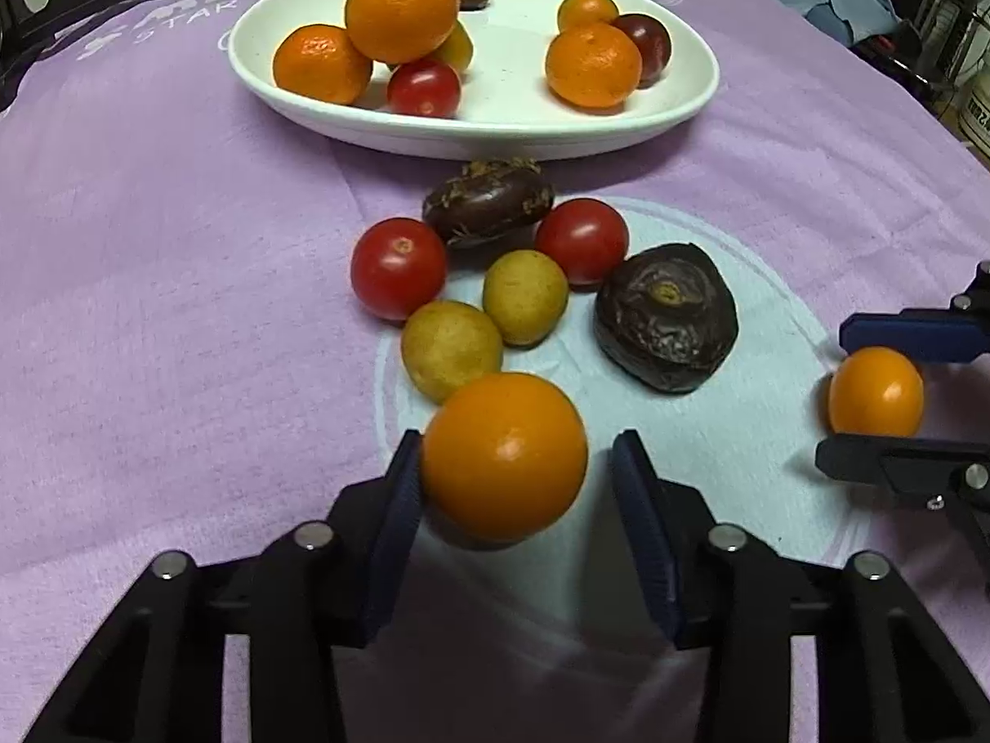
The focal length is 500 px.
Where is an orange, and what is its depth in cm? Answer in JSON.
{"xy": [502, 463], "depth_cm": 9.3}
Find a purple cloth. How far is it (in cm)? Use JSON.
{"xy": [121, 349], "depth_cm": 12.5}
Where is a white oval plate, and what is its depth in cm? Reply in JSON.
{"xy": [516, 76], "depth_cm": 23.2}
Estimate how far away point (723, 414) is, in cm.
14.0
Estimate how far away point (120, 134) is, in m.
0.188
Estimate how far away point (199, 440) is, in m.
0.114
